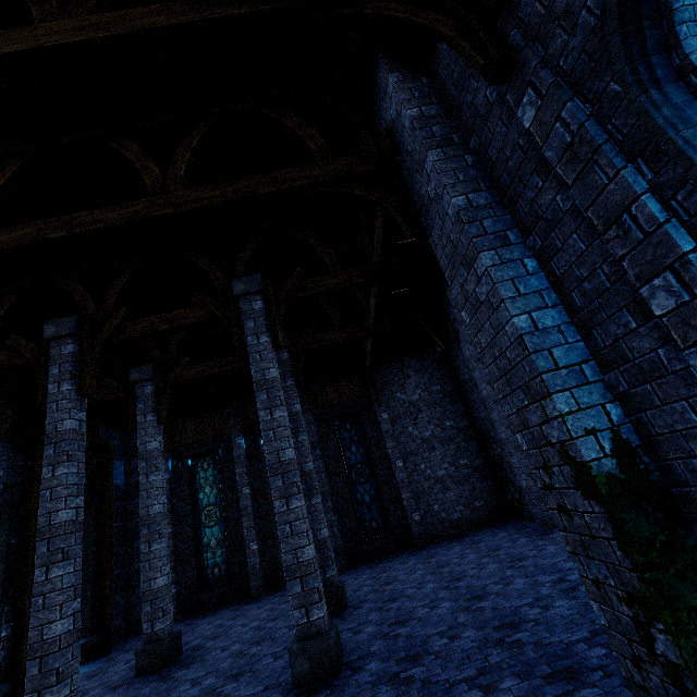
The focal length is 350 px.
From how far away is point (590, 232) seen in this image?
9.17 ft

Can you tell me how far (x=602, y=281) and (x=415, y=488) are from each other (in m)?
12.1

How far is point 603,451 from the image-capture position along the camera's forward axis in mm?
2803

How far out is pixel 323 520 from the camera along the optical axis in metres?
8.76

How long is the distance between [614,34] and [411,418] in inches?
524

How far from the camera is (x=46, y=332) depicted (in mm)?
7316

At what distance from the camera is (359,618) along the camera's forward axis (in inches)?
284

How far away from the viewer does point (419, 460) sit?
13.8 metres

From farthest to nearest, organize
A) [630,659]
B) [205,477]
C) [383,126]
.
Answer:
[205,477] → [383,126] → [630,659]

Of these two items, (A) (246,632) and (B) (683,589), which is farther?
(A) (246,632)

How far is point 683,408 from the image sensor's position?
2414 mm

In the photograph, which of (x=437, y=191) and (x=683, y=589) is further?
(x=437, y=191)

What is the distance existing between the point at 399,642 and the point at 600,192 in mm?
6701

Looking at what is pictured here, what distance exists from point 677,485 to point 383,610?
6640mm

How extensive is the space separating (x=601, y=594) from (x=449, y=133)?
501cm

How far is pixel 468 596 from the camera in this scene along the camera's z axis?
21.9 ft

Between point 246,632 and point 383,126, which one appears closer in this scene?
point 383,126

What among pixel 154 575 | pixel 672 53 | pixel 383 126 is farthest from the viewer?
pixel 154 575

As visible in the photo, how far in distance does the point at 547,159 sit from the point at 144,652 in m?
11.3

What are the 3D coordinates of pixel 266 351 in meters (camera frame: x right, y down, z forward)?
(-1.70, 0.06, 7.19)

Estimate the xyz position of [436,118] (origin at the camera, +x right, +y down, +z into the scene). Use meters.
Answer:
(1.10, -2.89, 4.38)

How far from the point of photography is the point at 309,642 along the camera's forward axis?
5234mm

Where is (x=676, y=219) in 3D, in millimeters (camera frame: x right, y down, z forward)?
(2030, -798, 2154)
